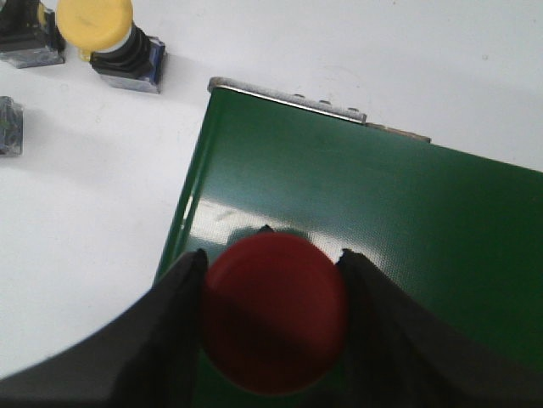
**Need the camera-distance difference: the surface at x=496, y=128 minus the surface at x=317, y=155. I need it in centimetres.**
7.1

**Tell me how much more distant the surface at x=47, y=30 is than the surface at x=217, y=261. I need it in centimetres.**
14.7

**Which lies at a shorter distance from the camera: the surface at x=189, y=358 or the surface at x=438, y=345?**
surface at x=438, y=345

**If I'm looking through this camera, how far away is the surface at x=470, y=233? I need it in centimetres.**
19.7

